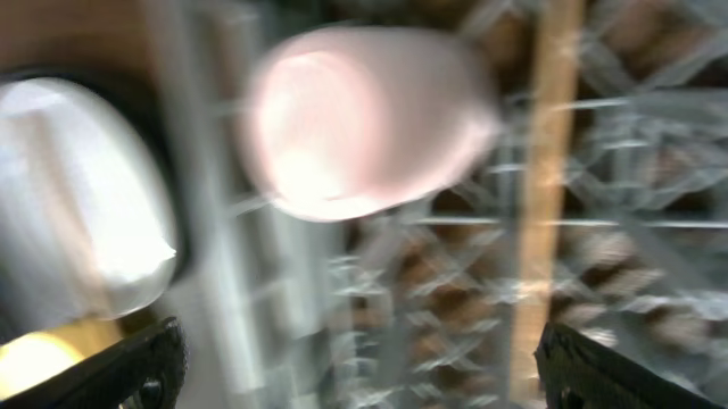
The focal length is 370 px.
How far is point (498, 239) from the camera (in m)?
0.196
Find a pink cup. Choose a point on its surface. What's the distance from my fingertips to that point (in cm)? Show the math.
Where the fingertips would meet: at (359, 338), depth ≈ 9.5 cm
Pink cup: at (370, 123), depth ≈ 10.2 cm
Ahead = object depth - fingertip depth = 10.2 - 9.5 = 0.7 cm
Right of the fingertips ≈ 0.3 cm
Down from the fingertips ≈ -5.7 cm
Total distance = sqrt(ahead^2 + right^2 + down^2) = sqrt(0.7^2 + 0.3^2 + (-5.7)^2) = 5.8 cm
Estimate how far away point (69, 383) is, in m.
0.061
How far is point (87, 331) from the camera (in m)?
0.329
